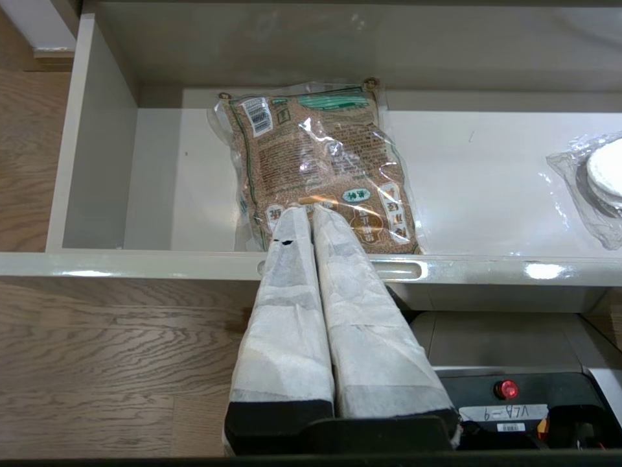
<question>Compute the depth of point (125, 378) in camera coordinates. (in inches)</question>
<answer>That's 33.2 inches.</answer>
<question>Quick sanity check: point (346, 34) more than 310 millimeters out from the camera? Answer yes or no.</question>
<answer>yes</answer>
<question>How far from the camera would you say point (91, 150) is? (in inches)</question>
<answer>Point (91, 150) sits about 17.2 inches away.</answer>
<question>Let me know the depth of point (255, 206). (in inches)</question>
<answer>20.7 inches, roughly.</answer>
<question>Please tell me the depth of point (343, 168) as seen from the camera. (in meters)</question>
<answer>That's 0.532 meters.</answer>
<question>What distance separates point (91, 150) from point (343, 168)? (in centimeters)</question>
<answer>About 29.3 centimeters, straight-line.</answer>
